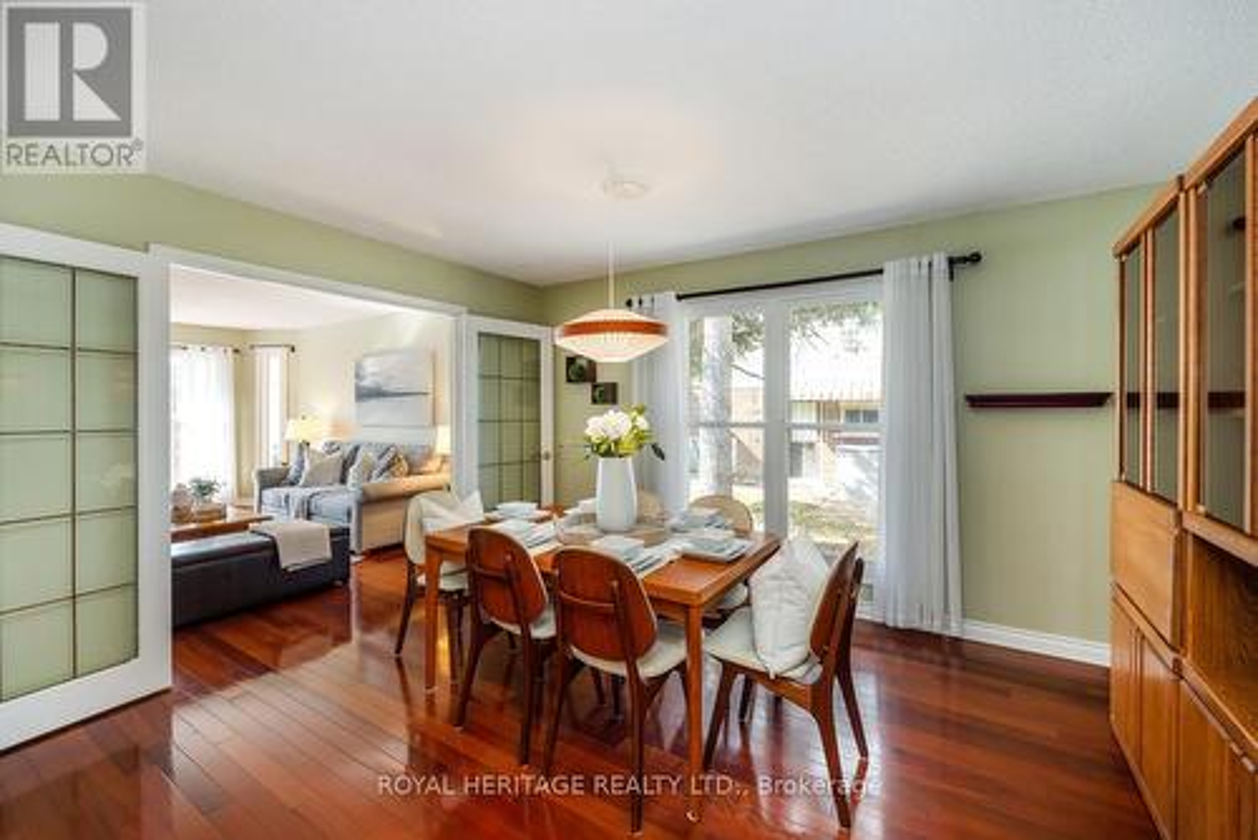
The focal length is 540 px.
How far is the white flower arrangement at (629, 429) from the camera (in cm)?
246.7
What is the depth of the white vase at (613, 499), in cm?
253.9
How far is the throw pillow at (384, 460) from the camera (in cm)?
558.2
